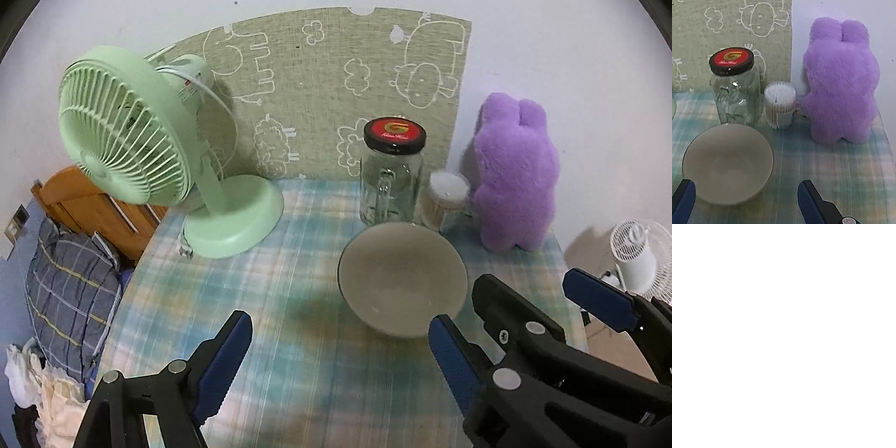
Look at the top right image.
**please estimate depth for the checked tablecloth at (826, 170)
(in inches)**
13

**please estimate depth for the single bowl at (728, 168)
(in inches)**
11

**please estimate depth for the spot at (723, 29)
(in inches)**
14

**please estimate depth for the spot at (874, 16)
(in inches)**
12

**please estimate depth for the purple plush toy at (840, 85)
(in inches)**
12

